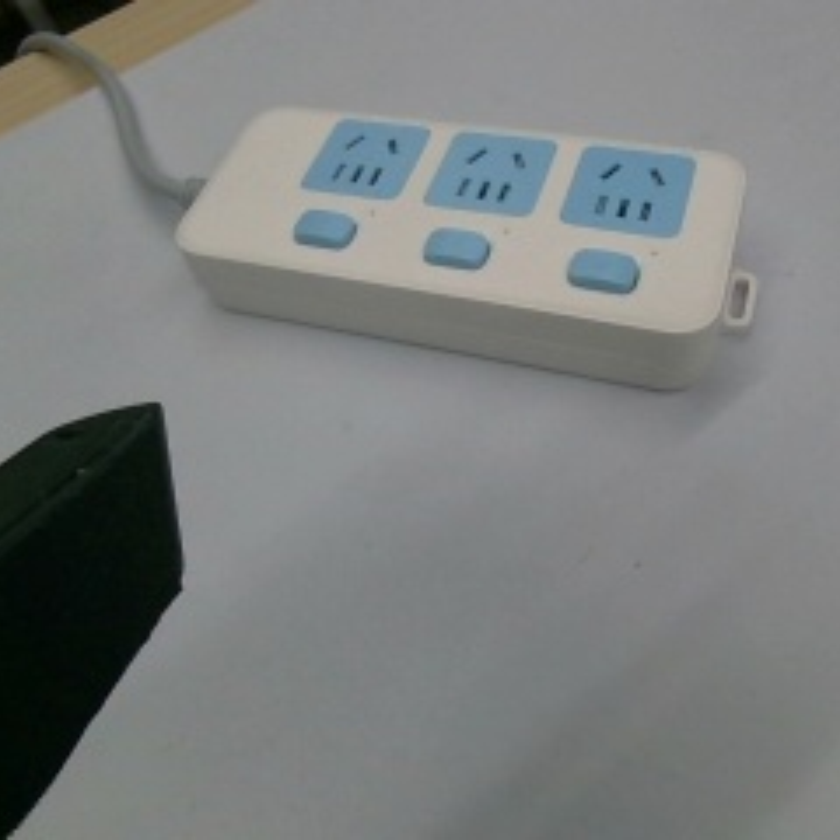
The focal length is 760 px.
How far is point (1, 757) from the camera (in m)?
0.063
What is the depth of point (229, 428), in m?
0.228
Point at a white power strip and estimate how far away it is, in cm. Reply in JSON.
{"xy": [512, 246], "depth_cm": 21.4}
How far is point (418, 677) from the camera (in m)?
0.183
